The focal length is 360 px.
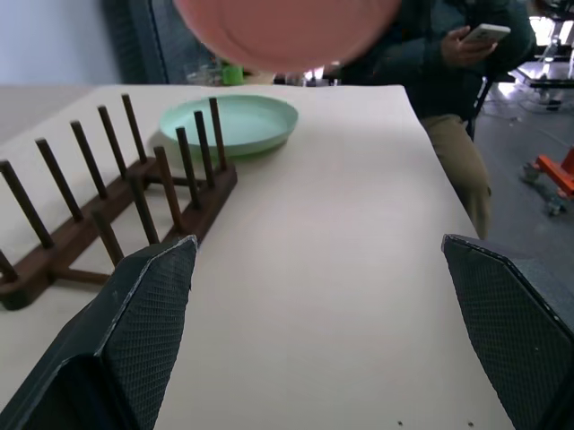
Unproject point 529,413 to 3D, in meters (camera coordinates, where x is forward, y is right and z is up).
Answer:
(0.066, 0.047, -0.038)

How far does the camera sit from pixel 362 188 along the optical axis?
0.380 metres

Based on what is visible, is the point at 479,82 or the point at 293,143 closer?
the point at 293,143

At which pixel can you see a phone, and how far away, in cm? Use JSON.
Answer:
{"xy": [486, 33], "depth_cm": 77.9}

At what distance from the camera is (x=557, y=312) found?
0.061m

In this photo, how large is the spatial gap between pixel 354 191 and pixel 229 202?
0.440 feet

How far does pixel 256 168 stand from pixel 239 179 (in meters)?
0.029

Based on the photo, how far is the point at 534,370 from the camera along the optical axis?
0.212 feet

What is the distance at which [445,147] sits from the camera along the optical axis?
2.972 feet

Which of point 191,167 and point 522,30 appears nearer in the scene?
point 191,167

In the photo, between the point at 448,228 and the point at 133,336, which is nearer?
the point at 133,336

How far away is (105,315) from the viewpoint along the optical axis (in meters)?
0.062

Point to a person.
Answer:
(448, 81)

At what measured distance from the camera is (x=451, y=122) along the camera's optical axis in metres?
0.951

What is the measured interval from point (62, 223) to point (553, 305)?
1.209 feet

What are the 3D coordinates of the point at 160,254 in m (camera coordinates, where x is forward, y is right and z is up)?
(0.081, -0.029, -0.009)

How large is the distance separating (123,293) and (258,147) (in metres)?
0.384

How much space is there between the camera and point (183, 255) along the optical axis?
0.307 feet

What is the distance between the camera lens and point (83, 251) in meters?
0.316
